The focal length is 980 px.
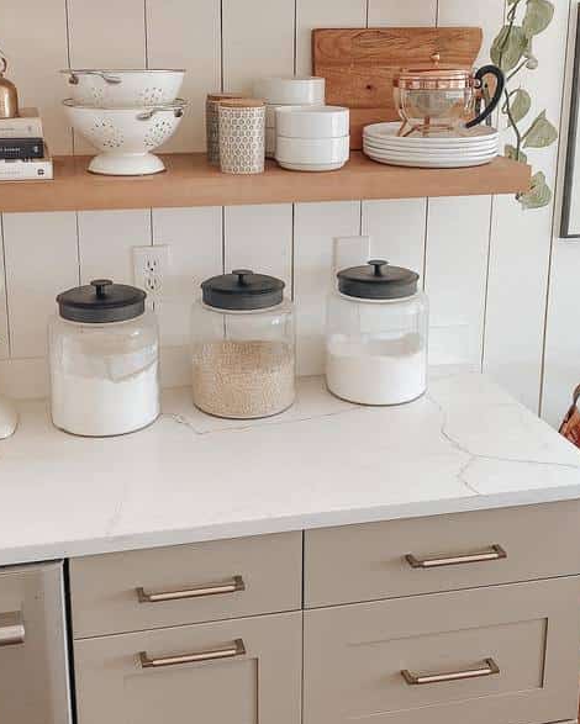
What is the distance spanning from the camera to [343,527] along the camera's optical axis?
5.27 feet

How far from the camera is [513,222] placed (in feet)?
6.98

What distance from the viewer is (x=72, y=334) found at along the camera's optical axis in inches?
71.4

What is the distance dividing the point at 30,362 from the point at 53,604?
61 cm

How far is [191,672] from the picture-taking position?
63.5 inches

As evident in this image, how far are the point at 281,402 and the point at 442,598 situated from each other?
0.47 m

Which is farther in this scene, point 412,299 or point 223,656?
point 412,299

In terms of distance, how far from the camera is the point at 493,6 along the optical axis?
6.42ft

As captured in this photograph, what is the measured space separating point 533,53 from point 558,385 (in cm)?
76

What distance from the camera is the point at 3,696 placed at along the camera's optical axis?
154 cm

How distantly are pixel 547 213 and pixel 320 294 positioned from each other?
1.75 feet

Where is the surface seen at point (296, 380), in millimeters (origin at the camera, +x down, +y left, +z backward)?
(37, -14, -2093)

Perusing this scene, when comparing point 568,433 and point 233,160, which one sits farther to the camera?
point 568,433

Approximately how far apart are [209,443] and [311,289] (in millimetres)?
452

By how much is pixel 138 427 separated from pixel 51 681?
0.47 meters

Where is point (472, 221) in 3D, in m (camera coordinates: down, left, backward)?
(-0.30, -0.39, -2.11)

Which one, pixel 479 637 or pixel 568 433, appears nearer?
pixel 479 637

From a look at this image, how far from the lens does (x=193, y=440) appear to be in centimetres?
181

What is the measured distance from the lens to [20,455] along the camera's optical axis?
1.75 meters

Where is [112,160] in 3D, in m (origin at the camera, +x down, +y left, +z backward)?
(-0.35, 0.31, -1.68)

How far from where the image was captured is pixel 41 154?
1.62 meters
